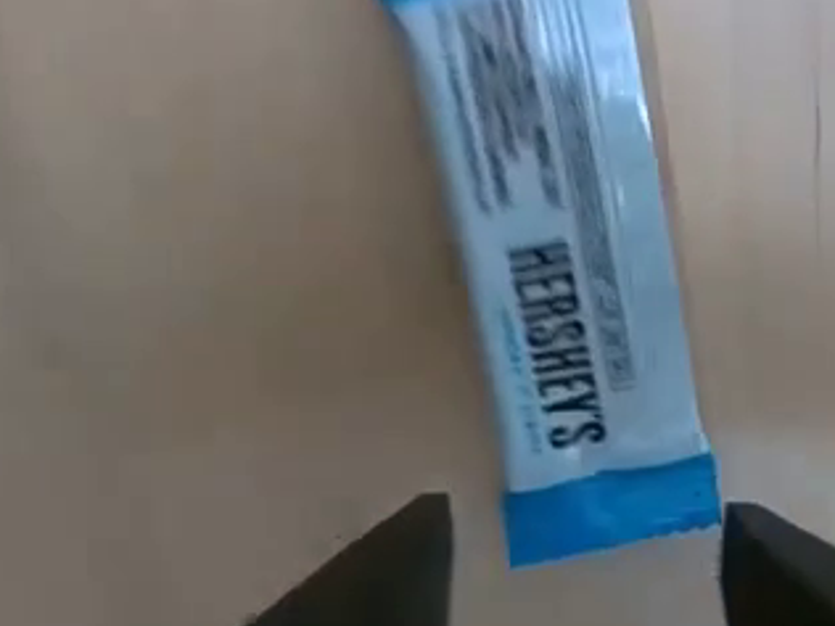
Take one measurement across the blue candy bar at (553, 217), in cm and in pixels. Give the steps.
Real span ≈ 2.9 cm
Opposite edges: (455, 234), (661, 200)
Span in the image = √((661 − 455)² + (234 − 200)²) = 209 px
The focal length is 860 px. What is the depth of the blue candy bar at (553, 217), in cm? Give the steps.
Depth = focal length × real span / span in the image = 860 × 2.9 / 209 = 11.9 cm
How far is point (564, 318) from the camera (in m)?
0.121
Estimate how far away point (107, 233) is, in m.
0.133
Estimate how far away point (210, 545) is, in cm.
14.7
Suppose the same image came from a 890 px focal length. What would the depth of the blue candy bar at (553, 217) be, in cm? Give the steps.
Depth = focal length × real span / span in the image = 890 × 2.9 / 209 = 12.3 cm
